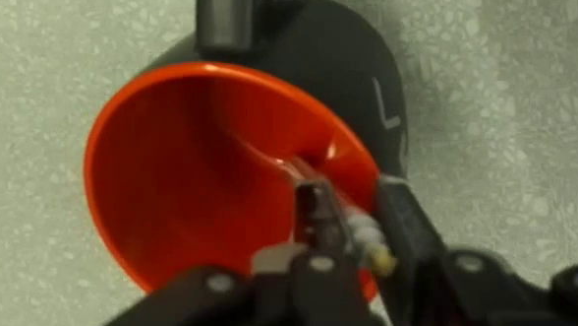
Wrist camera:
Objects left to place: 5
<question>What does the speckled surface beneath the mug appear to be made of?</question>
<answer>Stone or a terrazzo-like material</answer>
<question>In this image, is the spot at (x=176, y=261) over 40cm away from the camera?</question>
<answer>Nope.</answer>
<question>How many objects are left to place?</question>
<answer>There are 5 objects left to place.</answer>
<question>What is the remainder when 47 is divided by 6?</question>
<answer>The remainder is five</answer>
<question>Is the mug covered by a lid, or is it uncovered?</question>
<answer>The mug is uncovered.</answer>
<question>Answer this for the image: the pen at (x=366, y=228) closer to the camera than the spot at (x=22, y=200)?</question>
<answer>Yep.</answer>
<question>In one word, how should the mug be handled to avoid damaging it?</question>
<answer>Gently</answer>
